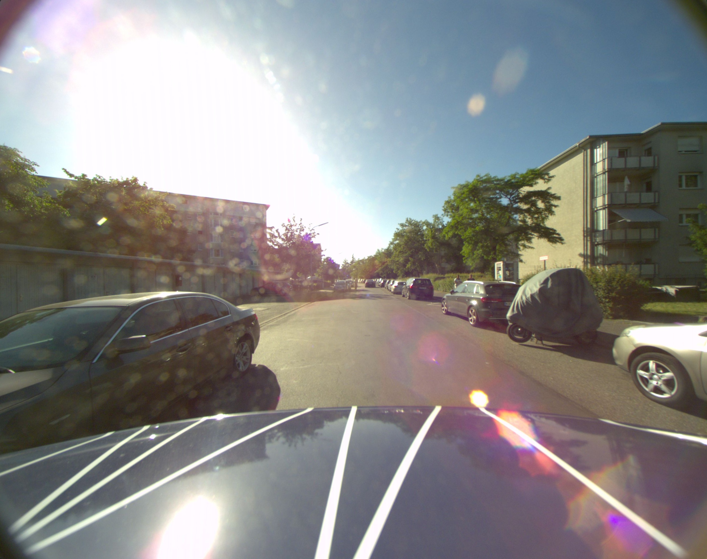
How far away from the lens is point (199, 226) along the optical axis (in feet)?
143

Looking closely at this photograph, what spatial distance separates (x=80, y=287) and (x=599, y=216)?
1267 inches

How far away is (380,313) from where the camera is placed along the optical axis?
11.7 m

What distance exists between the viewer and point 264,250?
4418cm

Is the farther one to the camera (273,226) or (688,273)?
(273,226)

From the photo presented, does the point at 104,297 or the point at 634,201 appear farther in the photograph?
the point at 634,201

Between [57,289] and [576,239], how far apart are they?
32.7 meters

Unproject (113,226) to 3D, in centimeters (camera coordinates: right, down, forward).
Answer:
(-2010, -467, 2067)

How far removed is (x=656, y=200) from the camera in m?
18.3

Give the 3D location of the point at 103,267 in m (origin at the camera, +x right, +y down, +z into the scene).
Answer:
(-11.49, -0.68, 11.33)

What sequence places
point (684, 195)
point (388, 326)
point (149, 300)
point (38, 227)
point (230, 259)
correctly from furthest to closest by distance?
point (230, 259) > point (684, 195) > point (38, 227) > point (149, 300) > point (388, 326)

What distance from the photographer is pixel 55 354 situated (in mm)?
2920

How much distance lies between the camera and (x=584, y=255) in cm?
2024

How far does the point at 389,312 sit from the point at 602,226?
19.2 meters

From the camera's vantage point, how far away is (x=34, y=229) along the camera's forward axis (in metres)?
14.8

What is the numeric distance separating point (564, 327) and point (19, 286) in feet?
54.0

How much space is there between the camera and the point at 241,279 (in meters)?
24.1

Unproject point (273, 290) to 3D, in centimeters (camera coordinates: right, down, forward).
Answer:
(-804, 81, 2467)

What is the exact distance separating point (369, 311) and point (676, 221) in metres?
24.2

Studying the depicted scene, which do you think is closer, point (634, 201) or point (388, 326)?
point (388, 326)

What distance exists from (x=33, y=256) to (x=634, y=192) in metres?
35.4

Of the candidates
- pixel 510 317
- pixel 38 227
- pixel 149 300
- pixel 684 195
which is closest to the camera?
pixel 510 317

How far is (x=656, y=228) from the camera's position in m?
18.4
